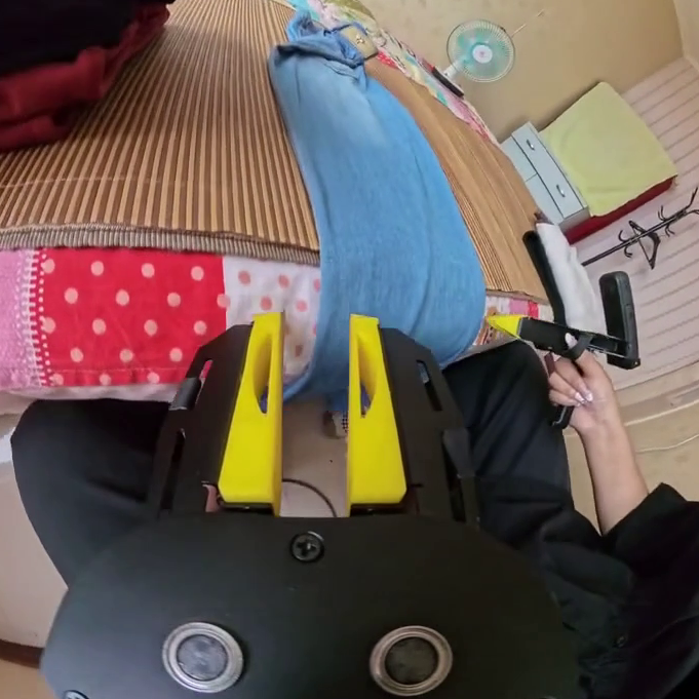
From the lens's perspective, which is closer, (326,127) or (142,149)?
(142,149)

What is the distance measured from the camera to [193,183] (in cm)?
19.5

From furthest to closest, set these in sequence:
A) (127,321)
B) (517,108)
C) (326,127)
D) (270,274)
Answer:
(517,108) > (326,127) > (270,274) > (127,321)

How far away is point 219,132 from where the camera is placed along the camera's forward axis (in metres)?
0.225

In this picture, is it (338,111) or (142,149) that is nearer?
(142,149)

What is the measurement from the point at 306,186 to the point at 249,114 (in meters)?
0.129

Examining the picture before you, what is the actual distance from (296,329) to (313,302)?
0.030 m

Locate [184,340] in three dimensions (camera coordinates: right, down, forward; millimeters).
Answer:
(-120, -5, 189)

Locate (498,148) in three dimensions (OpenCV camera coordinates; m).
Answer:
(0.856, -1.079, 1.242)

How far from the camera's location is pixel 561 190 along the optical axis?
1.824m

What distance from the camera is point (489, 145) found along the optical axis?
1.127m

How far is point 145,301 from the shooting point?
0.166m

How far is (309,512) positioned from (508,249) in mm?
965

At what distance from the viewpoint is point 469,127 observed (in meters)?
1.039

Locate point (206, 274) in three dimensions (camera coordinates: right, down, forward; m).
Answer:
(-0.106, -0.055, 0.193)

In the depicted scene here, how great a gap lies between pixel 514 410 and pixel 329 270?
528mm

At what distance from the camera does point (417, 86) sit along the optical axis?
2.691ft

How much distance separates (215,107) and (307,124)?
12.8 centimetres

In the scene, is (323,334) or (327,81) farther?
(327,81)

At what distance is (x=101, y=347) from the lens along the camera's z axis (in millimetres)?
152

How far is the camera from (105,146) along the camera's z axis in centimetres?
15.1

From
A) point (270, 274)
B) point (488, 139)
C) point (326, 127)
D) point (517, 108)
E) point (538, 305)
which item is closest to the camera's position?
point (270, 274)

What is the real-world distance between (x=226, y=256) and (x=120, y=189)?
0.344 ft
